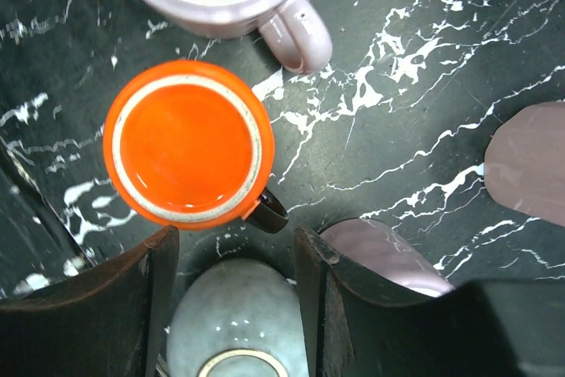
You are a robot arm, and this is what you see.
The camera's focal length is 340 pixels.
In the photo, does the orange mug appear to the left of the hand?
Yes.
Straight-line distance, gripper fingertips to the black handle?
About 1.9 inches.
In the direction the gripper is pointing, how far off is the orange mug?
About 1.6 inches.
